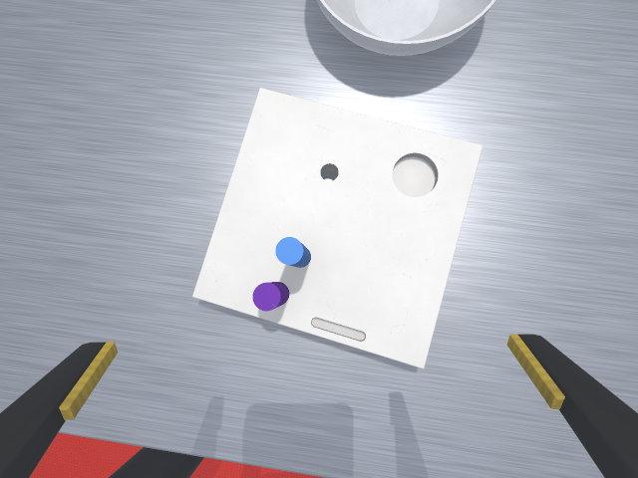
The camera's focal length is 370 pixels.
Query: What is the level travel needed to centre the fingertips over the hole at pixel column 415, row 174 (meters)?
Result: Around 0.115 meters
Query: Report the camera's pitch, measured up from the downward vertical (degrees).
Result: Around 7 degrees
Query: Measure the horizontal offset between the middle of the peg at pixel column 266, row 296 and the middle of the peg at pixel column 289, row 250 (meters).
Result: Around 0.032 meters
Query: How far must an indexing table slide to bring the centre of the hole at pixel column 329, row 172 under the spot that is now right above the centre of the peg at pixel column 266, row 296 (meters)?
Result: Around 0.100 meters
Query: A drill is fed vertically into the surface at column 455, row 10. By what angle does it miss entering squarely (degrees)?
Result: Around 40 degrees
